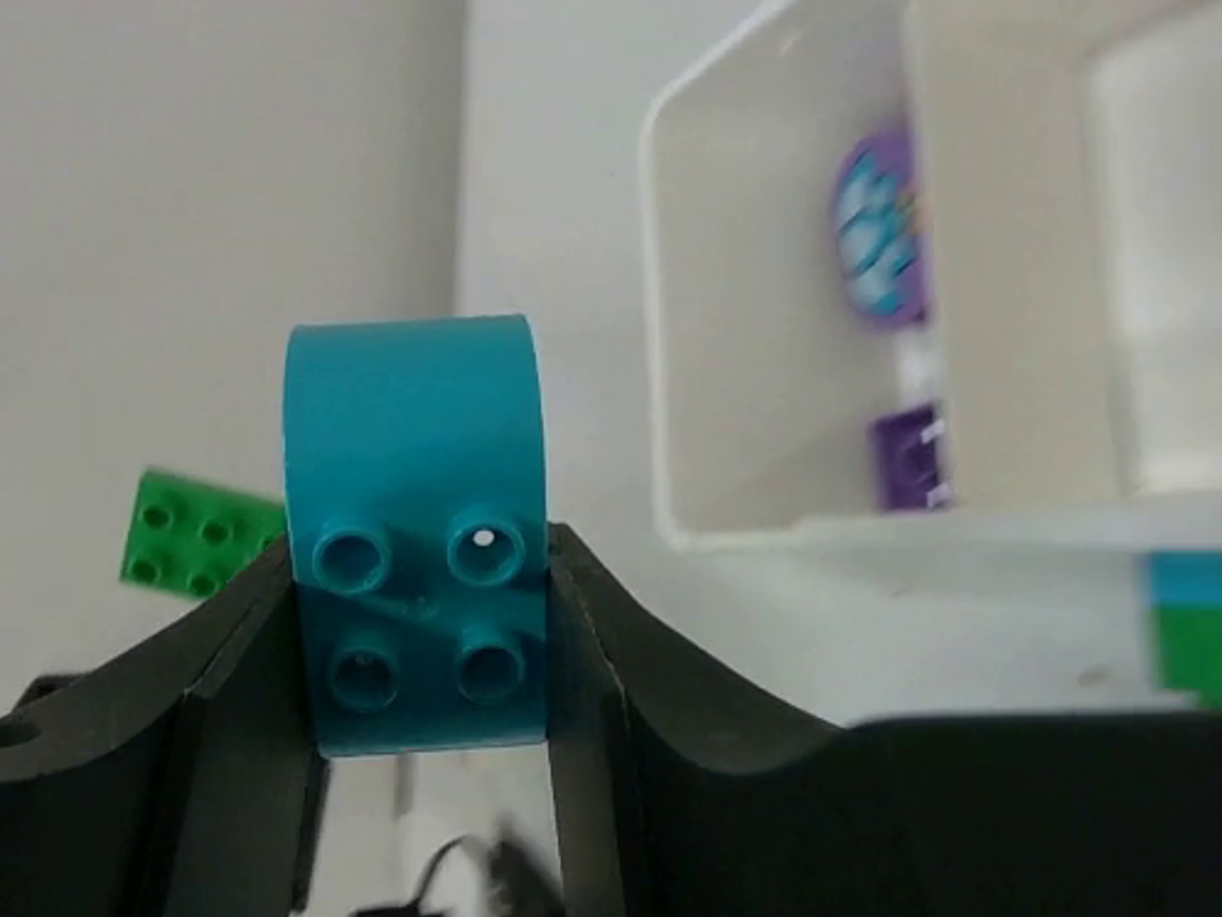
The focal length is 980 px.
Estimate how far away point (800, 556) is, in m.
0.373
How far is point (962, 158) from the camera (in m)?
0.238
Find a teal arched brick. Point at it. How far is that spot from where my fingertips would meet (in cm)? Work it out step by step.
Where the fingertips would meet: pixel (432, 545), depth ≈ 14.9 cm
Teal arched brick: pixel (414, 414), depth ≈ 12.1 cm
Forward = object depth - fingertip depth = 12.1 - 14.9 = -2.8 cm
Right of the fingertips ≈ -0.1 cm
Down from the fingertips ≈ -2.0 cm
Distance = sqrt(forward^2 + right^2 + down^2) = sqrt((-2.8)^2 + (-0.1)^2 + (-2.0)^2) = 3.4 cm
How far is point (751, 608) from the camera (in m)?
0.400
